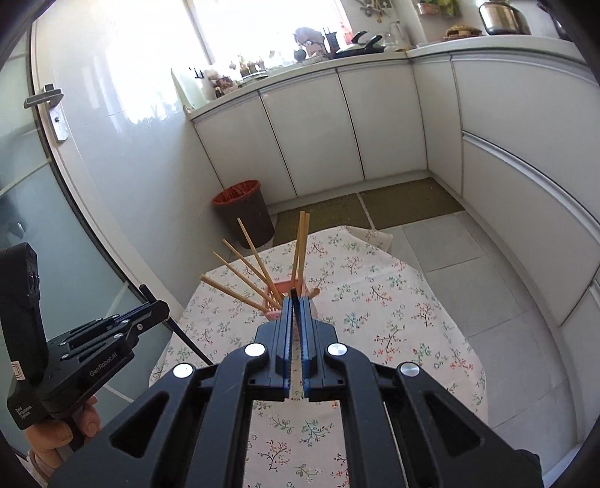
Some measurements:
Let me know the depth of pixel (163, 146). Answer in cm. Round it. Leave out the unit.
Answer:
82
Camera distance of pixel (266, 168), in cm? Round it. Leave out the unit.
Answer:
123
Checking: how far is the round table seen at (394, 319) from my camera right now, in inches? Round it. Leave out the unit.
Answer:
15
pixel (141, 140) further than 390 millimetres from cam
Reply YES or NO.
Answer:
YES
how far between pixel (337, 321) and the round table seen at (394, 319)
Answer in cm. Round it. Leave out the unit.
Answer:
11
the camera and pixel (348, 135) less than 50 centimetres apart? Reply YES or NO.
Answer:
NO
